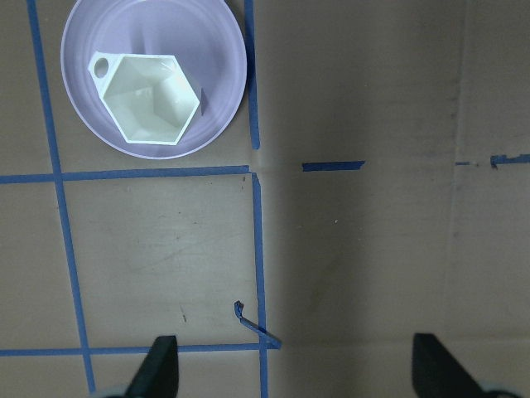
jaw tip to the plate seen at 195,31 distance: 36.8 cm.
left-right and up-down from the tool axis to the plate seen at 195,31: Left by 9.1 cm, up by 21.5 cm.
